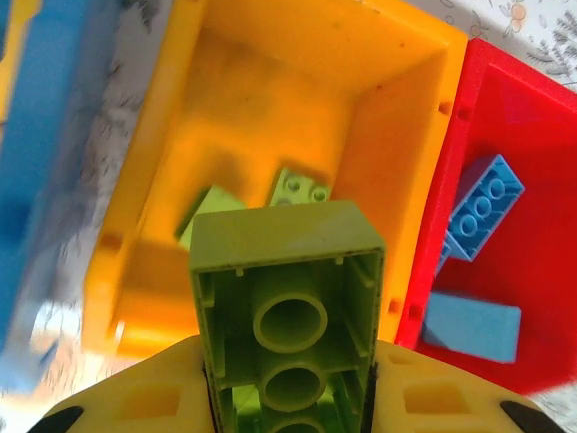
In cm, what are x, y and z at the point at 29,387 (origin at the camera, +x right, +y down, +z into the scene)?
(-9.4, 6.2, 13.8)

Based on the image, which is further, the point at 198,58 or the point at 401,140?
the point at 198,58

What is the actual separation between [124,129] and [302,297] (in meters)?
0.16

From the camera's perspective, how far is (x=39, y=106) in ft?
0.29

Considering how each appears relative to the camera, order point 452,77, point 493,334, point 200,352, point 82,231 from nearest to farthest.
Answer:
point 200,352 < point 452,77 < point 82,231 < point 493,334

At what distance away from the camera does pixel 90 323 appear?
0.14 metres

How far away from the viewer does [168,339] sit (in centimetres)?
16.6

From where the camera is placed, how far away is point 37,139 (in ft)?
0.29

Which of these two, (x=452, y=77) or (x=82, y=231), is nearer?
(x=452, y=77)

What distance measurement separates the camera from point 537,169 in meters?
0.25

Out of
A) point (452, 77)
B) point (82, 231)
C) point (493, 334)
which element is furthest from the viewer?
point (493, 334)

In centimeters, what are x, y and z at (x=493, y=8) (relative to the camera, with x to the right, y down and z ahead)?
(14.3, -14.6, 27.2)

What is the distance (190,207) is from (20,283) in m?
0.12

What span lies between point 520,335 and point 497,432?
207mm

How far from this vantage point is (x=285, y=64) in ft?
0.71

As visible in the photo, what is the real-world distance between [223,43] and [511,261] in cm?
21.7

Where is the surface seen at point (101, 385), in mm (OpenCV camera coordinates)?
(-34, 31, 69)

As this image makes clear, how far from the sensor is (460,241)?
0.814 ft

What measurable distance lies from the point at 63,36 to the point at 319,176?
0.519ft

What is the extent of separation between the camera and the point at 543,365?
0.21m

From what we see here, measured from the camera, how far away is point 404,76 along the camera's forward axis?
0.628 feet

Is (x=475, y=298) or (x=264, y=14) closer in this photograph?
(x=264, y=14)

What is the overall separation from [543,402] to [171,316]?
0.992 feet
